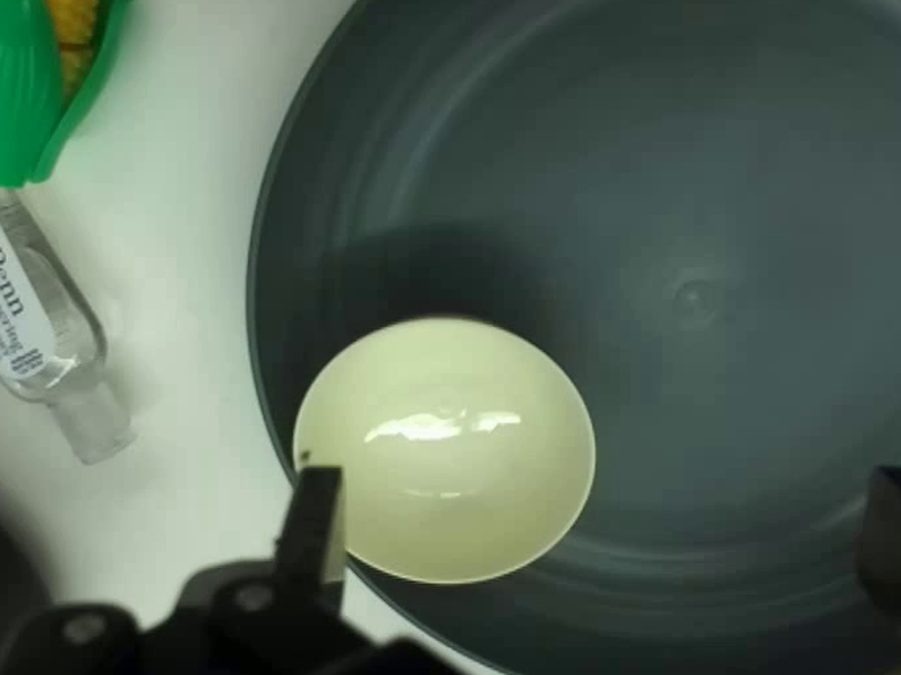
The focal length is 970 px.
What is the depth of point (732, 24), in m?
0.25
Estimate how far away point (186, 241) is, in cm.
28.9
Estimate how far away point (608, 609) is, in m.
0.32
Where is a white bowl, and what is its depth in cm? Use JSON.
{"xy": [445, 451], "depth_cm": 27.1}
